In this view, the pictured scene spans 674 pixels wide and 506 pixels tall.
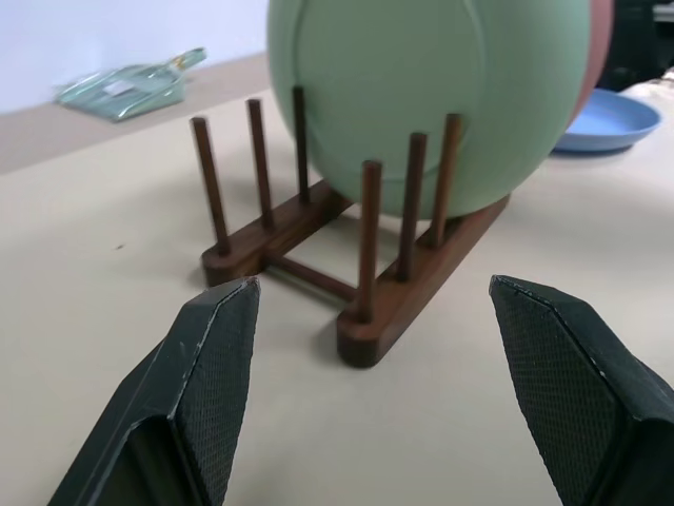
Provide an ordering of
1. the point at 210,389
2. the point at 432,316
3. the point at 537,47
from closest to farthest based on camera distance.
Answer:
the point at 210,389 → the point at 537,47 → the point at 432,316

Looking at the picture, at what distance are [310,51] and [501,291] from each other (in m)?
0.195

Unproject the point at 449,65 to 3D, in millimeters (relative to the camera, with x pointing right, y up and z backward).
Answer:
(53, 90, -197)

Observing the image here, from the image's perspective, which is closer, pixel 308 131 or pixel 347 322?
pixel 347 322

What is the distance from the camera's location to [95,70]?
1.857ft

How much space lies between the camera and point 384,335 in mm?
191

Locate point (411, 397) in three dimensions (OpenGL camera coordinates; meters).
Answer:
(0.032, -0.061, -0.178)

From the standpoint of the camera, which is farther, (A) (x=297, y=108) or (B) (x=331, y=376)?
(A) (x=297, y=108)

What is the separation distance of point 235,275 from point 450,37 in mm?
162

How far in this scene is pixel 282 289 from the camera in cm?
23.9

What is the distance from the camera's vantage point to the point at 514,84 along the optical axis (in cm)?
18.5

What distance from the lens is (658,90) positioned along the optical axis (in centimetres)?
61.6

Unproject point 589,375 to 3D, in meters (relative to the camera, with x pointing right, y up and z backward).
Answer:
(0.040, -0.019, -0.065)

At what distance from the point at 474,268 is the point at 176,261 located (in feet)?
0.601

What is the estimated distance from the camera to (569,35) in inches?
6.84

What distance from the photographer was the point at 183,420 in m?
0.060

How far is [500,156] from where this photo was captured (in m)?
0.208

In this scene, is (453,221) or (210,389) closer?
(210,389)

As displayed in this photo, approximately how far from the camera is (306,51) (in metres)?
0.238

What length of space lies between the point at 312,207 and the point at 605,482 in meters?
0.239

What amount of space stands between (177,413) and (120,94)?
566mm

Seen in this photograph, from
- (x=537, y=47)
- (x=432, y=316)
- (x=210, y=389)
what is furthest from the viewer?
(x=432, y=316)

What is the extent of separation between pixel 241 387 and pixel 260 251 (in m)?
0.165
